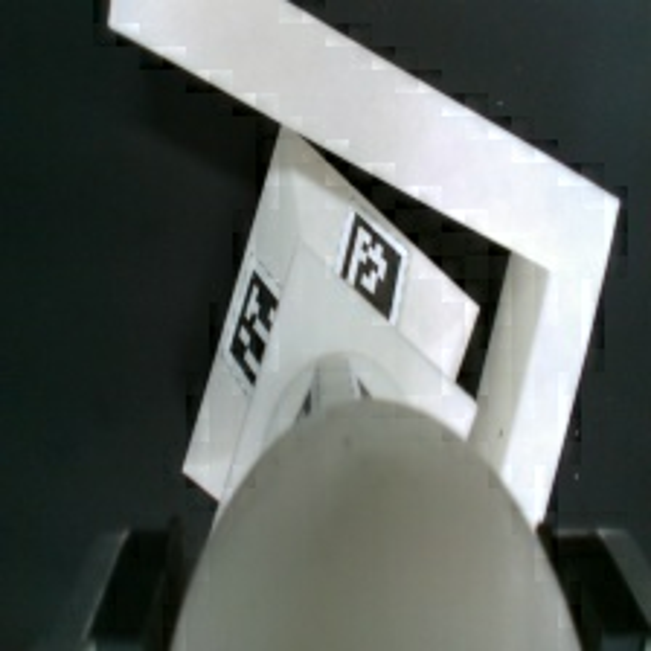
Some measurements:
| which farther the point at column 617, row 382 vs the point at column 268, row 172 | the point at column 617, row 382 |
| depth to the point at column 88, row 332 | 18cm |
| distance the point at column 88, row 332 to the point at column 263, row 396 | 9cm |
